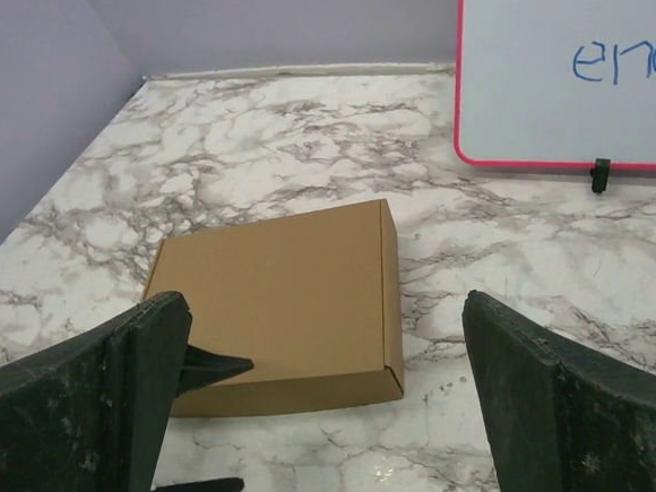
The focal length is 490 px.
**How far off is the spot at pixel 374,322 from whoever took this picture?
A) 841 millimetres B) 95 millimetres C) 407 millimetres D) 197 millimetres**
C

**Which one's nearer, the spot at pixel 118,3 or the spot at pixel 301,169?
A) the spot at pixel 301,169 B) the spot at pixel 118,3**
A

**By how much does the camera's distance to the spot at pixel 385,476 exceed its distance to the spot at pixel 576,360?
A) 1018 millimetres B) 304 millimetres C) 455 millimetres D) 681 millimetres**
B

